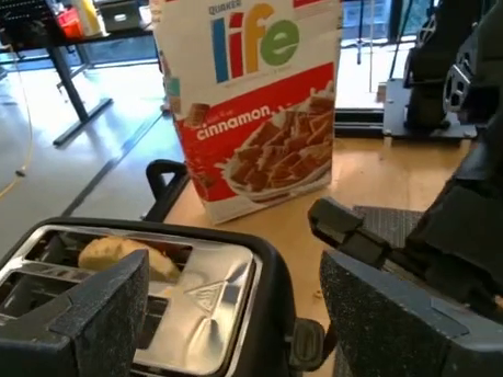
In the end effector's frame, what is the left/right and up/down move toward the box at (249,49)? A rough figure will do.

Right 4 cm, then up 8 cm

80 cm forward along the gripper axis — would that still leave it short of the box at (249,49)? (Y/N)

N

